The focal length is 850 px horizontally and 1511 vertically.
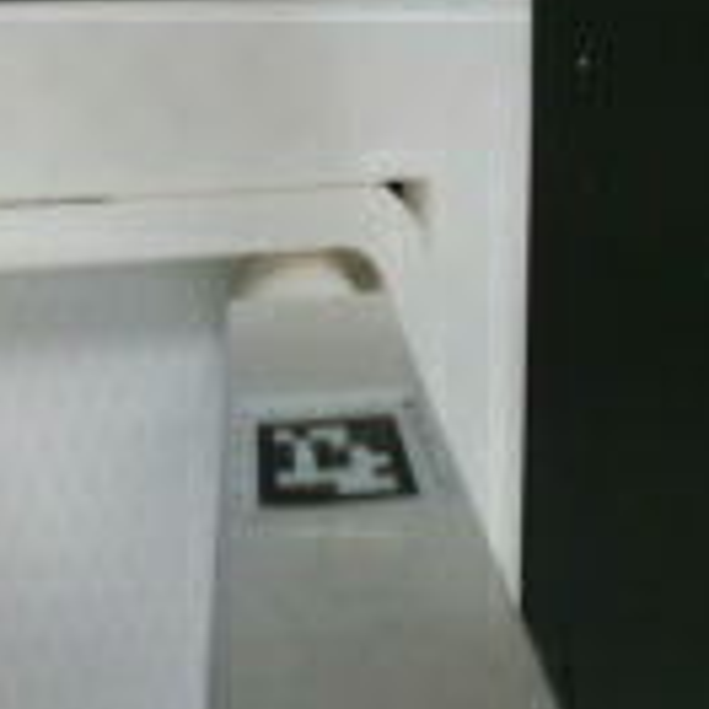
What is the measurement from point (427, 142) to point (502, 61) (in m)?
0.017

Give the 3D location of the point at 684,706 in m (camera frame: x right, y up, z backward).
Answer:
(0.090, -0.054, -0.234)

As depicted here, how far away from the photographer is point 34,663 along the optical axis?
201mm

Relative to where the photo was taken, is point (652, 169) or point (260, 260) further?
point (652, 169)

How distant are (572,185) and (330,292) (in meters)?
0.068

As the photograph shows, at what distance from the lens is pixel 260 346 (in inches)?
5.18

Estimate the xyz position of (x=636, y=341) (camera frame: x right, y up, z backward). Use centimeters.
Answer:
(7.1, 0.2, -21.8)

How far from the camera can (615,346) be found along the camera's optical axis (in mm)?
217

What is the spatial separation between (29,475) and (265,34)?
0.274ft

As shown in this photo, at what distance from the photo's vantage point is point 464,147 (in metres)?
0.174

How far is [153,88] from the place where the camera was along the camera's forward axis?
162mm

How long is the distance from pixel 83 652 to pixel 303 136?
92 mm

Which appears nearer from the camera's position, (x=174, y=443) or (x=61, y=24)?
(x=61, y=24)

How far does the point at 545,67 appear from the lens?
0.205 meters

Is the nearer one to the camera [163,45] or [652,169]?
[163,45]

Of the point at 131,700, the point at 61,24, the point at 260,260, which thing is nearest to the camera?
the point at 61,24

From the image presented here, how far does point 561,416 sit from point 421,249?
0.195 ft

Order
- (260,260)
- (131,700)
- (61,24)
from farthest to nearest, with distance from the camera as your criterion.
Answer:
(131,700) > (260,260) > (61,24)

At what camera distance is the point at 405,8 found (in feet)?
0.553

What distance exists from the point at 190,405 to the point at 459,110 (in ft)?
0.243

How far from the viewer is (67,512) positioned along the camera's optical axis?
19.8 centimetres

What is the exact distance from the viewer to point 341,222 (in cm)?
17.3

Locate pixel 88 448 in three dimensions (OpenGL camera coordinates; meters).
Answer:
(-0.062, -0.012, -0.197)
